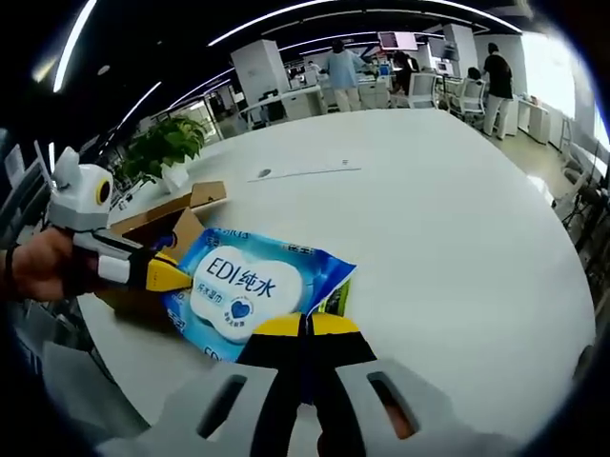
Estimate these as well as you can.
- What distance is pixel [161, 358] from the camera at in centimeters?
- 18.5 cm.
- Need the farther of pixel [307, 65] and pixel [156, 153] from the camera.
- Pixel [307, 65].
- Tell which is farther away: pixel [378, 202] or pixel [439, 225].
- Pixel [378, 202].
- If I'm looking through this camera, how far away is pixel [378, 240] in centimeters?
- 26.0 cm.
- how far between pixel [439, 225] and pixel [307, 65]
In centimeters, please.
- 584.0 cm.
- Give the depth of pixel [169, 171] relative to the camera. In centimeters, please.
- 61.8 cm.
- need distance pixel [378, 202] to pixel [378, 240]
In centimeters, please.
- 8.5 cm.
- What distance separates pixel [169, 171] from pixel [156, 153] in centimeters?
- 9.7 cm.
